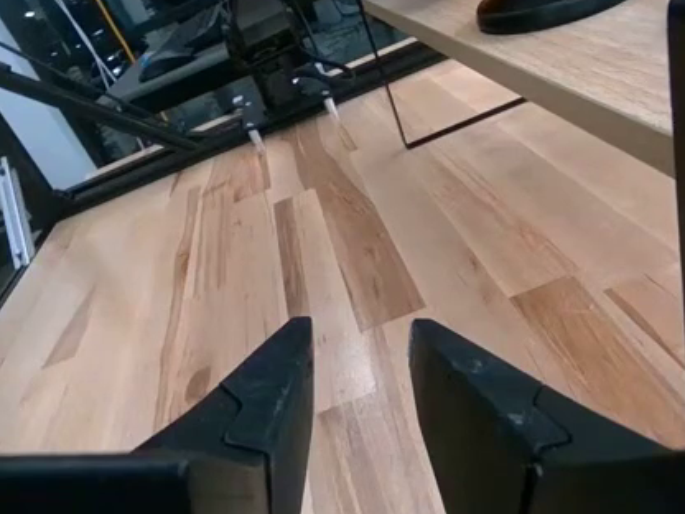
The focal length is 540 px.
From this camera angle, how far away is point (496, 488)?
0.227ft

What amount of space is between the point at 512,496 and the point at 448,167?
1.397ft

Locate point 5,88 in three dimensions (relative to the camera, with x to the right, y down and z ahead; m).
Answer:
(-0.422, -0.211, 0.642)

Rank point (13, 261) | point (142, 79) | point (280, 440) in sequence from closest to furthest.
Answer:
point (280, 440) → point (13, 261) → point (142, 79)

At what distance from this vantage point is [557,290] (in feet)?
1.012

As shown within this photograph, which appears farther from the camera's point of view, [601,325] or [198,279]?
[198,279]

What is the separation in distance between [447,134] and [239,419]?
498mm

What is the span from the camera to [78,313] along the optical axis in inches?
19.23

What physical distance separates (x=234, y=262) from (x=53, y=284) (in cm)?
24.1

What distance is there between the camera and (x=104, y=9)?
340.8 centimetres

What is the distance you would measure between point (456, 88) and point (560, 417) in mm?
600

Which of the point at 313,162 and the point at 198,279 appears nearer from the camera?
the point at 198,279

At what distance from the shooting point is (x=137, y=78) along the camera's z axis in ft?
3.760

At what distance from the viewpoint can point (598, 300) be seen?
0.293 meters

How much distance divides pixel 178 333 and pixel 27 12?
3.831 metres

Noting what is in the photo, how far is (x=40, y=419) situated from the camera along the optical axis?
375mm

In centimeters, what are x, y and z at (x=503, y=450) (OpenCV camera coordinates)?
(2.0, 2.4, 6.7)

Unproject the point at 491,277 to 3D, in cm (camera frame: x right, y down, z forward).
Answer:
(9.2, 1.3, 33.6)

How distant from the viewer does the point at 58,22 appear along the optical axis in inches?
133.02

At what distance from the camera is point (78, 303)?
19.87 inches

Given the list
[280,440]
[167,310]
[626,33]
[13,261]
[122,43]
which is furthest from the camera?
[122,43]

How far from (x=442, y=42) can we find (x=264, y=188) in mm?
332

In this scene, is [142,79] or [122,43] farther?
[122,43]
